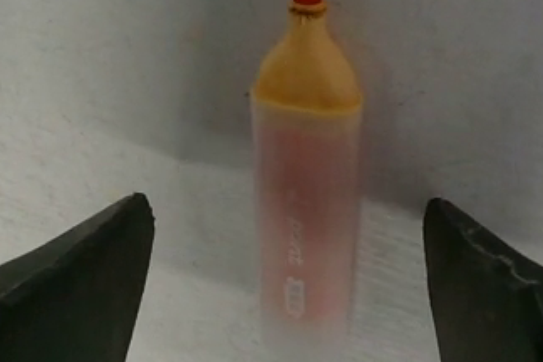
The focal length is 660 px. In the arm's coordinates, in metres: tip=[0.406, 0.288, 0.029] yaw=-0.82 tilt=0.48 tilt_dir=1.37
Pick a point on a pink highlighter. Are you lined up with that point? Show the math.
Pink highlighter: pixel (307, 94)
Spot straight below the gripper: (286, 215)
Offset right in the image ~ 0.005 m
Offset up in the image ~ 0.032 m
Image right, in the arm's axes = (cos(yaw), sin(yaw)) = (cos(-0.82), sin(-0.82)) = (0.682, -0.731)
Image up, in the arm's axes = (-sin(yaw), cos(yaw)) = (0.731, 0.682)
Move = offset right * image right + offset up * image up = 0.005 * (0.682, -0.731) + 0.032 * (0.731, 0.682) = (0.027, 0.018) m
Target = tip + move = (0.406, 0.288) + (0.027, 0.018) = (0.433, 0.306) m
Length of the move = sqrt(0.027**2 + 0.018**2) = 0.032 m
Lined up (within 0.02 m)? 0.032 >= 0.02, so no
